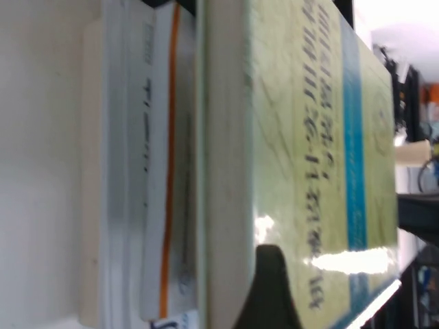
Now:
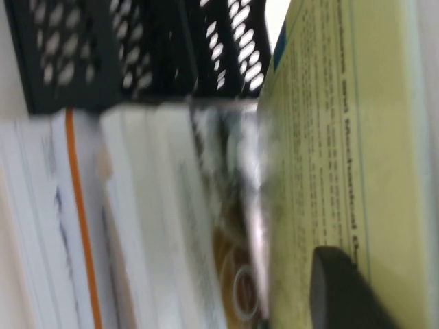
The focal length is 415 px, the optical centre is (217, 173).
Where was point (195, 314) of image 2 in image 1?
hidden
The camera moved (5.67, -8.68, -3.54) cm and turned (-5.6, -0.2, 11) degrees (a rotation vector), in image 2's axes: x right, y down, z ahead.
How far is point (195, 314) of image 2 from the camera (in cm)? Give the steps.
Same point in image 1: hidden, so can't triangulate
Depth by eye ≈ 31.7 cm
